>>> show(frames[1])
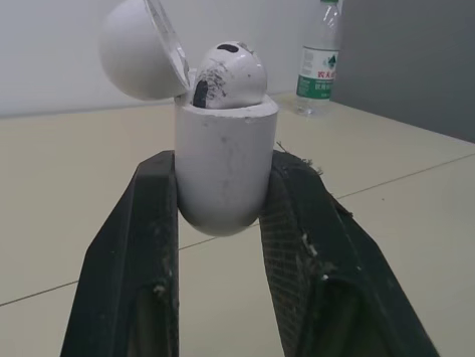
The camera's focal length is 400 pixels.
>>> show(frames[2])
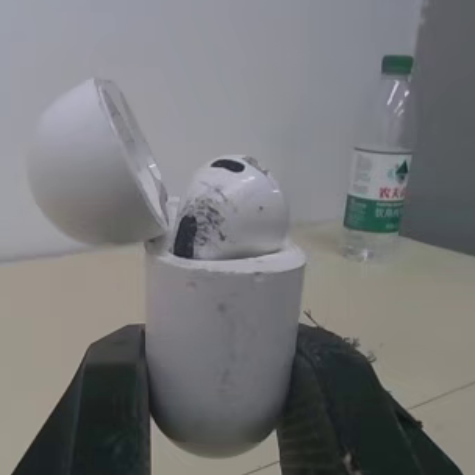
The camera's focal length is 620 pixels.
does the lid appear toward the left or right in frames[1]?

Left.

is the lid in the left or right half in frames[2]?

Left.

